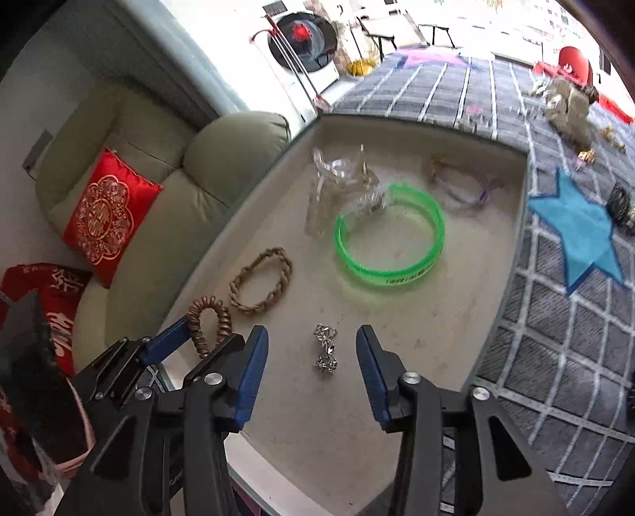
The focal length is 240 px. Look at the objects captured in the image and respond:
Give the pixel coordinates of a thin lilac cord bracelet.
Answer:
(462, 186)

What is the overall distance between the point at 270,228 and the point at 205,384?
0.16m

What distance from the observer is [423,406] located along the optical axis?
61 mm

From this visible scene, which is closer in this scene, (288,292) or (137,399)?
(137,399)

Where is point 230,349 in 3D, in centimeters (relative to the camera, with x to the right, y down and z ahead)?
(-5.4, 5.3, 15.3)

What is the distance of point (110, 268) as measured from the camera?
0.62m

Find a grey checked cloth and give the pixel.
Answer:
[555, 318]

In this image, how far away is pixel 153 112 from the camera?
0.68 m

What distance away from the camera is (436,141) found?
162 millimetres

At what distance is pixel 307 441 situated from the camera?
129 millimetres

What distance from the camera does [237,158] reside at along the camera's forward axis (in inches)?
18.09

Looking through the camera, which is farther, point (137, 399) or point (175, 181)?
point (175, 181)

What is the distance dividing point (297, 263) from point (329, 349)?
0.07 metres

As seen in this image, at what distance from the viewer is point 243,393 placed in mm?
74

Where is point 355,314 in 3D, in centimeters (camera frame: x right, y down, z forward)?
(2.9, 2.7, 15.3)

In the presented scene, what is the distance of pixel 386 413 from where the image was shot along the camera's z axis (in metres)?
0.07

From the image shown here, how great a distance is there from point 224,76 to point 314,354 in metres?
0.94

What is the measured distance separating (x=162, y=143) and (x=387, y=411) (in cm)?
104.9

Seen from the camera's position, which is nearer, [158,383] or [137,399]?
[137,399]
